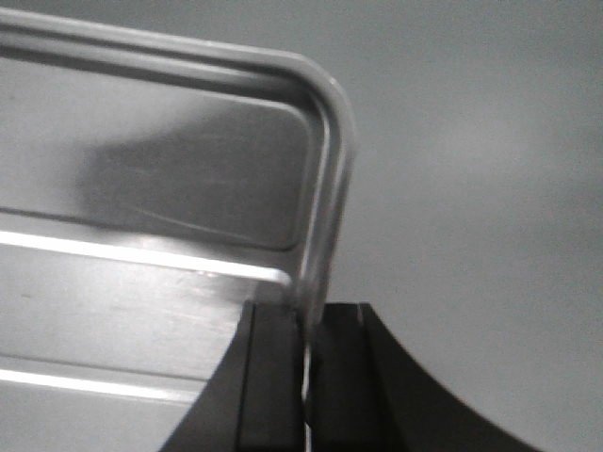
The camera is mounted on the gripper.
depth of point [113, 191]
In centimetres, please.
That's 11.8 centimetres.

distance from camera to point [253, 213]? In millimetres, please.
119 millimetres or so.

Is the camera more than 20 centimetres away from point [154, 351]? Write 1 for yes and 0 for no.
0

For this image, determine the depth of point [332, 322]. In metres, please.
Point [332, 322] sits about 0.104 metres away.

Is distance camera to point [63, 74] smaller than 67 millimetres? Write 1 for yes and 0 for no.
0

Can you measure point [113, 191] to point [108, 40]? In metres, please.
Just about 0.037 metres.

